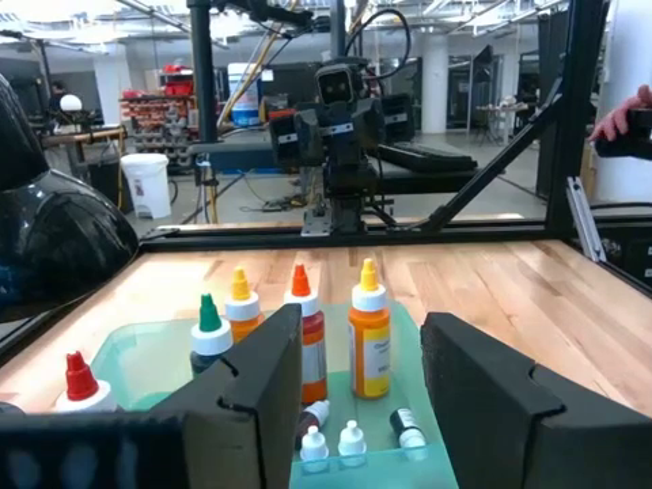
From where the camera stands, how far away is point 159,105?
3.822 meters

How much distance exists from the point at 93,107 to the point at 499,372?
184.06 inches

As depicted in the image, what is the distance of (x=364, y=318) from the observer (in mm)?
342

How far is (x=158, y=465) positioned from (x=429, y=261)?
23.79 inches

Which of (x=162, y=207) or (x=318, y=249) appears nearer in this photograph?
(x=318, y=249)

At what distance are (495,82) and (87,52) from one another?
142.39 inches

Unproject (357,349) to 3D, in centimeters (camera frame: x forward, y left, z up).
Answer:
(34.8, -2.5, -8.3)

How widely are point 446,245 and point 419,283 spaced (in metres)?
0.149

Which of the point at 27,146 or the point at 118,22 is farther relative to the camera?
the point at 118,22

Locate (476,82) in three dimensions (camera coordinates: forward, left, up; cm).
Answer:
(396.4, -135.5, 146.5)

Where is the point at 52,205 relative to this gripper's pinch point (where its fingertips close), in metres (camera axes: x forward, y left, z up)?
(0.200, 0.203, 0.048)

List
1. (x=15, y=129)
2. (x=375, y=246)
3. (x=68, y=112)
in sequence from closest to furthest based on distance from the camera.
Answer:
(x=15, y=129) → (x=375, y=246) → (x=68, y=112)

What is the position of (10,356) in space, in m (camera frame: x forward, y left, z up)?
(0.458, 0.333, -0.118)

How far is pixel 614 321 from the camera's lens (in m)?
0.448

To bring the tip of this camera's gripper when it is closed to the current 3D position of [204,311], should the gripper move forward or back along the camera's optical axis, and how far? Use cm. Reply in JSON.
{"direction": "forward", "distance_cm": 19.4}

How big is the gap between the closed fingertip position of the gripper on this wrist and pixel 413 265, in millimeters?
508

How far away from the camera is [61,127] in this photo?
3659 mm

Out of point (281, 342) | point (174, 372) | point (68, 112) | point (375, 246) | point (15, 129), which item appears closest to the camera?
point (281, 342)

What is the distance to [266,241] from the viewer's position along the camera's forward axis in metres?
0.728

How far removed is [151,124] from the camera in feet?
12.695

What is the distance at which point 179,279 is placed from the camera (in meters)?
0.613

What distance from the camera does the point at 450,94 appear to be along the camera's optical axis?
13.276ft

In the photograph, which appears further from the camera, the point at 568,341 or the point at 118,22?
the point at 118,22

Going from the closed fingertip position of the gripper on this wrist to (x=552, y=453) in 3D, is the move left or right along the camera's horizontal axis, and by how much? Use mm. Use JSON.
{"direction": "right", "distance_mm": 19}

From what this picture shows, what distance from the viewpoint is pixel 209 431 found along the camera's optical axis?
0.133ft

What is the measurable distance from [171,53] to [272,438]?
4428mm

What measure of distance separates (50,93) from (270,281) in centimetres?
415.2
